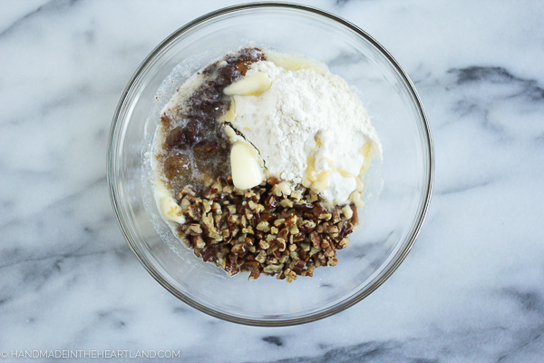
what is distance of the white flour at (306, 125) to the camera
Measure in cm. around 28.0 centimetres
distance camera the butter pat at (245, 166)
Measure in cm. around 29.1 centimetres
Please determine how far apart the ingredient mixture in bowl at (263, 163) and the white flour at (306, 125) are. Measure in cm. around 4.1 centimetres
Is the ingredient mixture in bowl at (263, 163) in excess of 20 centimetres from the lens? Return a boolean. true
